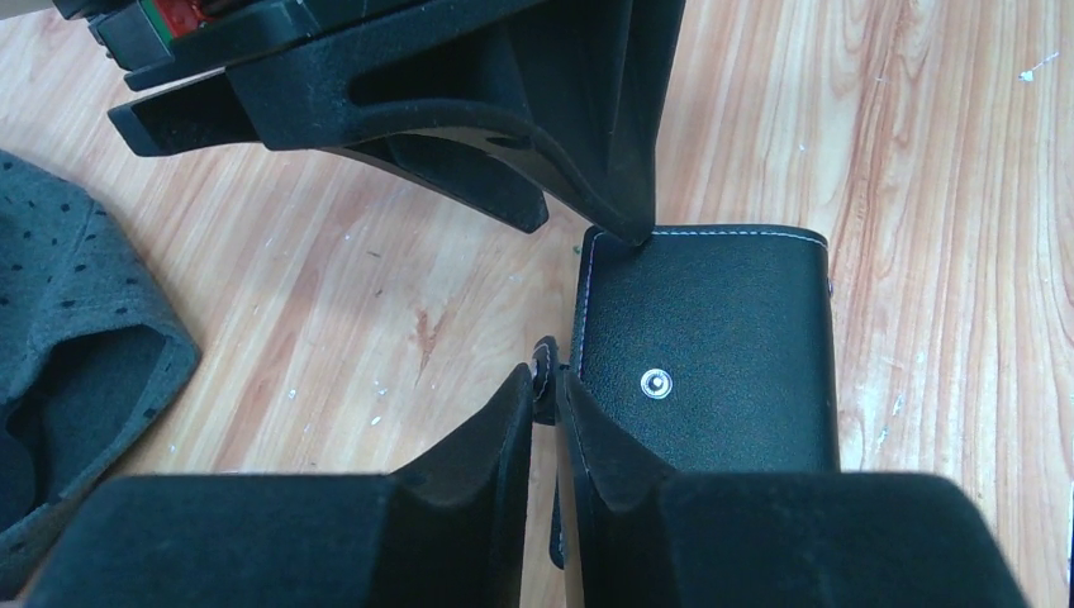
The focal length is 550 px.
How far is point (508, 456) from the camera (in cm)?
8.8
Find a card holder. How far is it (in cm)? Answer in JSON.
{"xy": [703, 360], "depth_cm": 15.7}
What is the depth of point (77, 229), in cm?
25.6
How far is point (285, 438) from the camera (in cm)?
21.0
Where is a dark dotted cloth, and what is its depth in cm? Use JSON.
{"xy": [99, 351], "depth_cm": 24.1}
